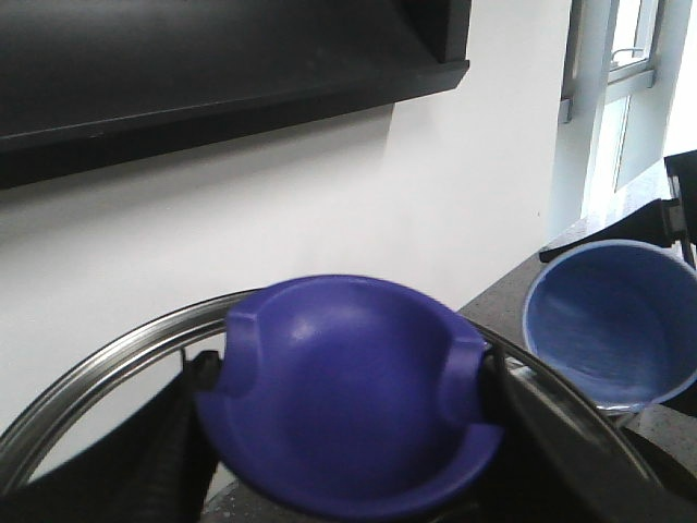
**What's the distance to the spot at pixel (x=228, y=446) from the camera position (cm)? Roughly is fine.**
about 9 centimeters

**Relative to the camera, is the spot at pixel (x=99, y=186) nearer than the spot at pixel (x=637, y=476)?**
nope

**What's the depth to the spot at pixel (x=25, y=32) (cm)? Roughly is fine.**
about 23 centimeters

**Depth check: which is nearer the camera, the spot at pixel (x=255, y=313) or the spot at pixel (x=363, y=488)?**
the spot at pixel (x=363, y=488)

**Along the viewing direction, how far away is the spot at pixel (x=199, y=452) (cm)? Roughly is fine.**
about 9 centimeters

